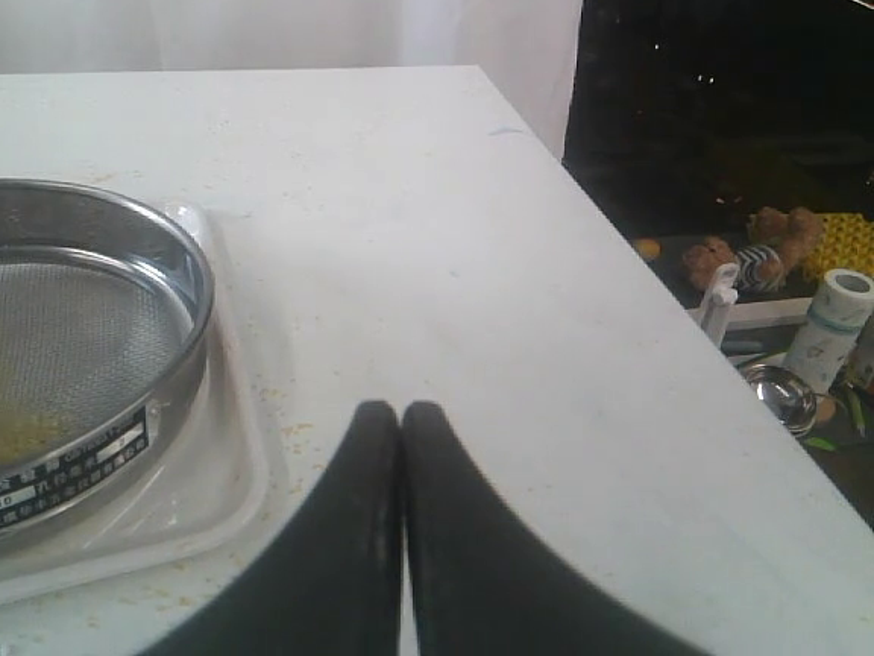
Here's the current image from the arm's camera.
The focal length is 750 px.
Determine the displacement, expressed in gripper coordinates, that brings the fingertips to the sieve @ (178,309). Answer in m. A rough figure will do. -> Left by 0.11 m, then down by 0.09 m, then forward by 0.26 m
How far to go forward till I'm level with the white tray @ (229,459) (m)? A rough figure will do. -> 0.17 m
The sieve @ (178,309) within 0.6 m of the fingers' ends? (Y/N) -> Y
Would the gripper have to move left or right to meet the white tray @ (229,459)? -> Left
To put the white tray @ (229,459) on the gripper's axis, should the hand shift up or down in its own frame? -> Down
